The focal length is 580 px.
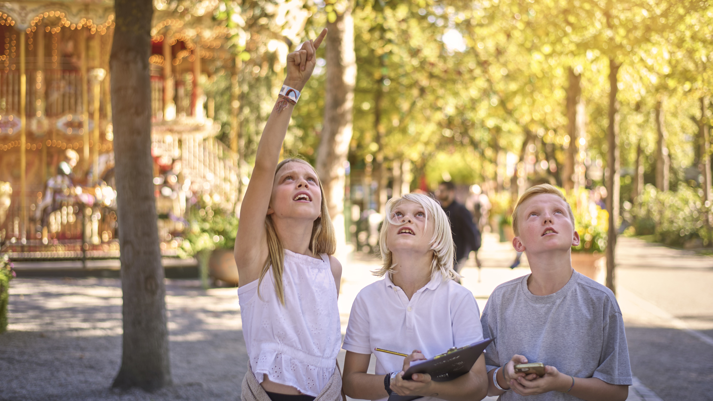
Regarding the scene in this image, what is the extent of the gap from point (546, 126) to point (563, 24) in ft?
35.0

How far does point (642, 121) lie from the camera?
34500 mm

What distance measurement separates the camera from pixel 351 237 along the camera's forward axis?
20062 mm

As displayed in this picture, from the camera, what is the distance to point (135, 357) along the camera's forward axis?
187 inches

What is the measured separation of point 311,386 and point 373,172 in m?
25.7

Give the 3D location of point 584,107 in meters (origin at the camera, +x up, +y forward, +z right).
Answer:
(2.22, 13.95, 5.45)

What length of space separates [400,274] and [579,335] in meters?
0.72

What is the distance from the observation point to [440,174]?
68.4m

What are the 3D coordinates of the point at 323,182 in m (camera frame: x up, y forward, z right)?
(0.30, 9.91, -0.56)

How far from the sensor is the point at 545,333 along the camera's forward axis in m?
2.21

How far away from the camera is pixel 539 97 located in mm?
15836

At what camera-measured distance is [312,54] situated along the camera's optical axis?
233 cm

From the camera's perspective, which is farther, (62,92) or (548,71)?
(62,92)

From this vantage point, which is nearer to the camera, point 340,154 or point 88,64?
point 340,154

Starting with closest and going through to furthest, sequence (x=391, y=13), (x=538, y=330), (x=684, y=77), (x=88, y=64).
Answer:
(x=538, y=330) → (x=684, y=77) → (x=391, y=13) → (x=88, y=64)

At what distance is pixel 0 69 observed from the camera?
1817 cm

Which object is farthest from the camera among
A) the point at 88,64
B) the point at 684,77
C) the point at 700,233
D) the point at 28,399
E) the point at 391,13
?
the point at 700,233

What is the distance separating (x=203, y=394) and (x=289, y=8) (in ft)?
25.1

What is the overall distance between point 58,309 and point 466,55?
12.5m

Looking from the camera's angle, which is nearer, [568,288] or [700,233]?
[568,288]

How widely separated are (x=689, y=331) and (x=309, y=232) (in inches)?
285

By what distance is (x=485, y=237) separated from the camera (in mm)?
28469

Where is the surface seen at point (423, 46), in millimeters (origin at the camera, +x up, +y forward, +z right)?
(4579, 17391, 1982)
